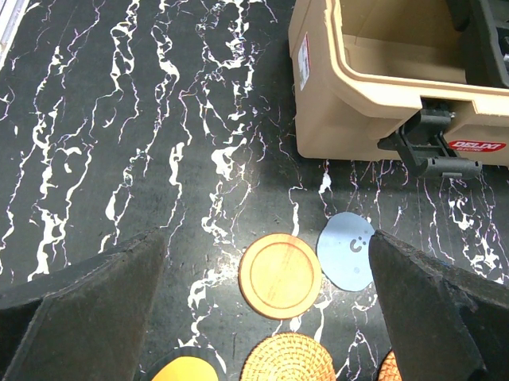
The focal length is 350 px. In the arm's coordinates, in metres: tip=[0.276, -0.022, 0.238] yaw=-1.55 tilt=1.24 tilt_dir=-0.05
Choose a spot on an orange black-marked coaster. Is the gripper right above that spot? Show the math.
Orange black-marked coaster: pixel (189, 363)
Where the gripper would land: (221, 284)
Offset right in the picture ≈ -0.026 m
Offset up in the picture ≈ -0.074 m
Picture right, in the arm's axes = (cos(yaw), sin(yaw)) = (cos(-1.55), sin(-1.55)) = (0.021, -1.000)
Picture up, in the arm's axes = (-sin(yaw), cos(yaw)) = (1.000, 0.021)
Move = offset right × picture right + offset up × picture up = -0.026 × (0.021, -1.000) + (-0.074) × (1.000, 0.021) = (-0.075, 0.024) m
Goal = tip + move = (0.276, -0.022) + (-0.075, 0.024) = (0.201, 0.002) m
Length of the move = √((-0.075)² + 0.024²) = 0.079 m
Lined up (within 0.02 m)? 0.079 ≥ 0.02, so no
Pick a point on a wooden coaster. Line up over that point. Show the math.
Wooden coaster: pixel (281, 271)
Where the gripper would land: (221, 284)
Offset right in the picture ≈ 0.062 m
Offset up in the picture ≈ 0.014 m
Picture right, in the arm's axes = (cos(yaw), sin(yaw)) = (cos(-1.55), sin(-1.55)) = (0.021, -1.000)
Picture up, in the arm's axes = (-sin(yaw), cos(yaw)) = (1.000, 0.021)
Move = offset right × picture right + offset up × picture up = 0.062 × (0.021, -1.000) + 0.014 × (1.000, 0.021) = (0.015, -0.062) m
Goal = tip + move = (0.276, -0.022) + (0.015, -0.062) = (0.291, -0.084) m
Length of the move = √(0.015² + (-0.062)²) = 0.064 m
Already lined up (within 0.02 m)? 0.064 ≥ 0.02, so no
